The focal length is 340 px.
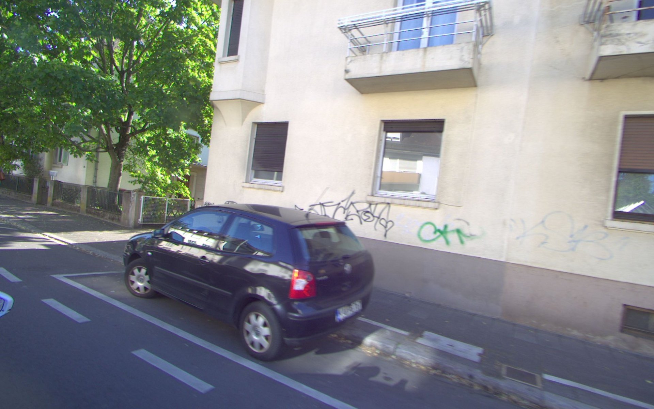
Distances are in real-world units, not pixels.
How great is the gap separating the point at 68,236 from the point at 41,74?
12.7 ft

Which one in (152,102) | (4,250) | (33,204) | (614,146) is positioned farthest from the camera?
(33,204)

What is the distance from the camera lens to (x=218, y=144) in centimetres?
930

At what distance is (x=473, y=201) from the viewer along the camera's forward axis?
19.7 feet

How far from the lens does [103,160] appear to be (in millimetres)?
17409

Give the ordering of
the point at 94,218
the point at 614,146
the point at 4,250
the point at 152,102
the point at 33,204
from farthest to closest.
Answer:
the point at 33,204, the point at 94,218, the point at 152,102, the point at 4,250, the point at 614,146

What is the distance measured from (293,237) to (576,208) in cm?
461

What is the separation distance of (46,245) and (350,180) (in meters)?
7.01

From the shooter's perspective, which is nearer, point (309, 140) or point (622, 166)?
point (622, 166)

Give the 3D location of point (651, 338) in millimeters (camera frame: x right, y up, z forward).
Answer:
(4575, -1703, 4756)

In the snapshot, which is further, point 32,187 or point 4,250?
point 32,187

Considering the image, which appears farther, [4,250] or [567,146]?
[4,250]

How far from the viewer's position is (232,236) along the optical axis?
13.1ft

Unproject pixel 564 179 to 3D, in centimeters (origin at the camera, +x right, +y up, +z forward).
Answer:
(374, 52, 534)

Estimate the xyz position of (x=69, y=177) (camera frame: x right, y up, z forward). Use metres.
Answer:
(-13.78, 1.85, 17.87)

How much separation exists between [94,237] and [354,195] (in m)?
7.25

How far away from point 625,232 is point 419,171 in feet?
20.8

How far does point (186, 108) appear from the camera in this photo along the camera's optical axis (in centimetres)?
891

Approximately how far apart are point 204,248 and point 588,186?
223 inches

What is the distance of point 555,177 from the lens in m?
5.40

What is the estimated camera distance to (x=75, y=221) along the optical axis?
1127cm

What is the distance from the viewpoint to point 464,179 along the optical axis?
19.9ft

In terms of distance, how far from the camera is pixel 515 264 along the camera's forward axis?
5603 millimetres
